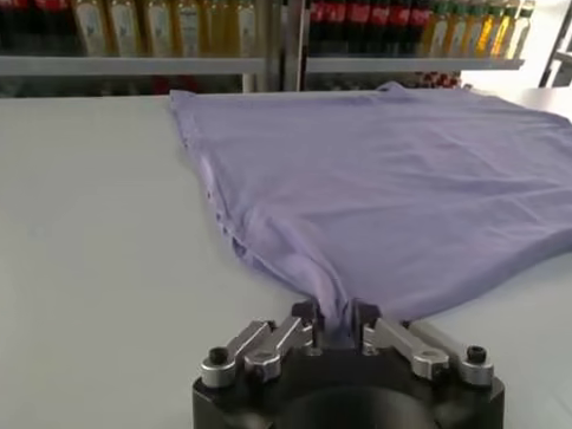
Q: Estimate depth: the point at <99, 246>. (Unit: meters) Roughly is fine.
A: 0.27m.
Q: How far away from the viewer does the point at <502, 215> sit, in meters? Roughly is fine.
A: 0.30m.
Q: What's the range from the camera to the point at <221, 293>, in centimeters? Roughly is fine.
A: 24cm.
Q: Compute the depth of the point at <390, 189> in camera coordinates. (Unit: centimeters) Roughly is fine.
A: 33cm.
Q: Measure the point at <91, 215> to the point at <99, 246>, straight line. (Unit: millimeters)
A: 40mm.
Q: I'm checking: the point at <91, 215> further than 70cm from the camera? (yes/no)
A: No.
